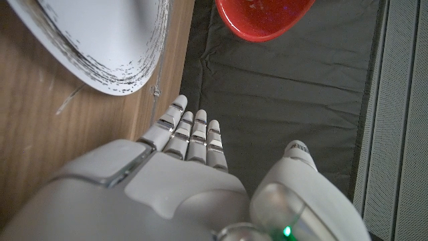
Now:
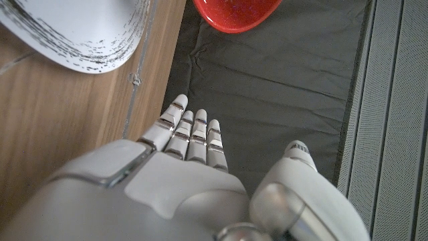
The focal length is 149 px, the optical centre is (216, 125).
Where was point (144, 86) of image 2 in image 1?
[162, 96]
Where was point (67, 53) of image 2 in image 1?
[108, 81]
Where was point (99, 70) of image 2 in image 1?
[131, 90]
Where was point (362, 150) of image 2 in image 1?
[380, 143]
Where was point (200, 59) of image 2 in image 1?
[211, 61]
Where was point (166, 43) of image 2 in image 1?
[179, 50]
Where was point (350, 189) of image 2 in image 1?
[369, 185]
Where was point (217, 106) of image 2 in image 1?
[229, 106]
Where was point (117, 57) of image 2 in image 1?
[143, 75]
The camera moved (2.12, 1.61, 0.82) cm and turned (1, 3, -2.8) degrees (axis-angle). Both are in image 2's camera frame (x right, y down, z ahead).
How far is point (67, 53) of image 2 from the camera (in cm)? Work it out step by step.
Same point in image 1: (108, 81)
Lens distortion: small, but non-square pixels can throw off triangulation
Depth by eye: about 13.2 cm
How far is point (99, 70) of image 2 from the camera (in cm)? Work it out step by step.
Same point in image 1: (131, 90)
Lens distortion: small
Corrected for the turn = (131, 90) rotated by (-1, -3, 2.8) degrees = (123, 87)
Shift in x = 123 - 99 = 24 px
Pixels from centre = 123 - 216 = -93 px
Depth = (focal length * move right - pixels from centre * move ahead) / shift = (149 * 2.12 - (-93) * 0.82) / 24 = (315.88 - (-76.26)) / 24 = 392.14 / 24 = 16.3 cm
